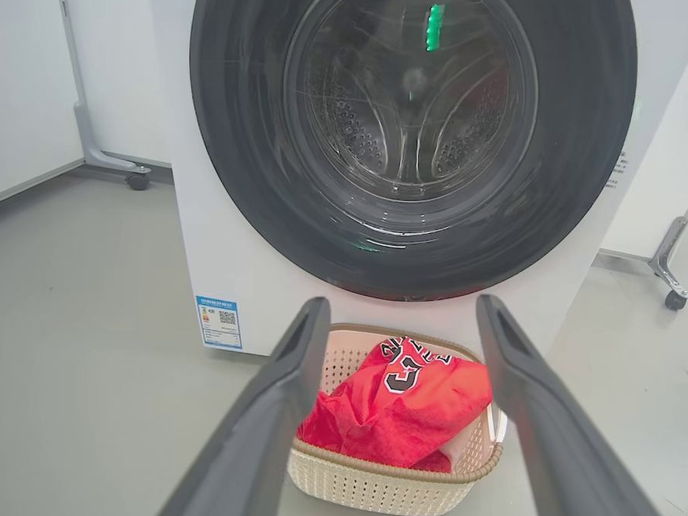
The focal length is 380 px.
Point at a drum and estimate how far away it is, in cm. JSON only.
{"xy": [364, 136], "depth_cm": 50.7}
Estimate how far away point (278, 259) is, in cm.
56.3
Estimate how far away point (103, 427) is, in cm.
46.8
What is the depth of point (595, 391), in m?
0.716
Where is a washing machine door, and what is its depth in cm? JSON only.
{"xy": [242, 126], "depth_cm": 44.1}
